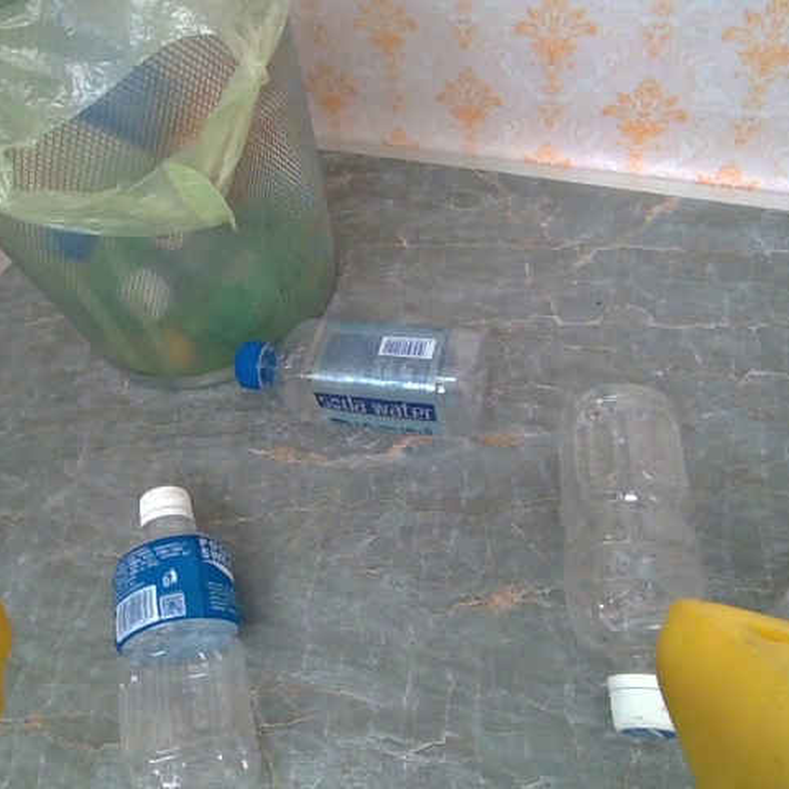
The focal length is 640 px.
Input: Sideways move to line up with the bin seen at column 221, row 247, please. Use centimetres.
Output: 6.7 left
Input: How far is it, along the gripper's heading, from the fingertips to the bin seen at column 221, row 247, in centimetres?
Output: 30.7
